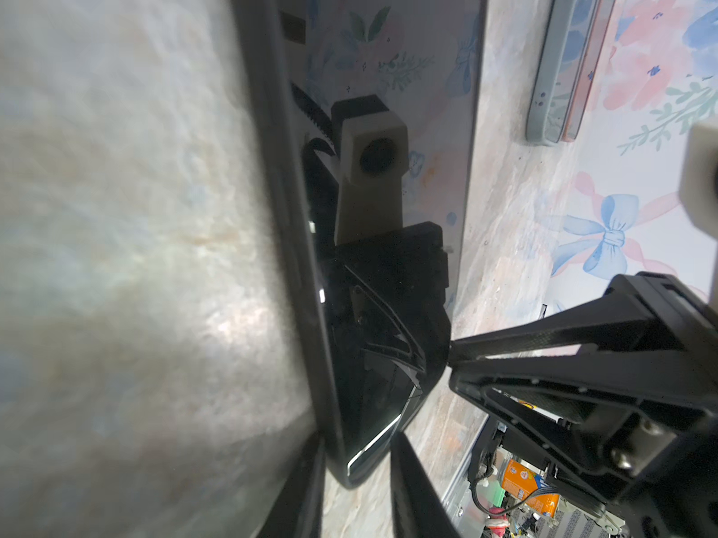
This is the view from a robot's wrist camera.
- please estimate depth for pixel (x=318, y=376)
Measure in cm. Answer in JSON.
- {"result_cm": 8.1}
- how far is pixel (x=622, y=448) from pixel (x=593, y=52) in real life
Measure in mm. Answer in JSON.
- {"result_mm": 286}
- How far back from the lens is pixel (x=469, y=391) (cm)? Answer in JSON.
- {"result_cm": 13.5}
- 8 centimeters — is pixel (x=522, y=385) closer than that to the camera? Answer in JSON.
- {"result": false}
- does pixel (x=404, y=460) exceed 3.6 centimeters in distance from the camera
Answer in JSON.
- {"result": true}
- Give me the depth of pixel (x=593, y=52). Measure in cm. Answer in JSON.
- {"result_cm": 25.6}
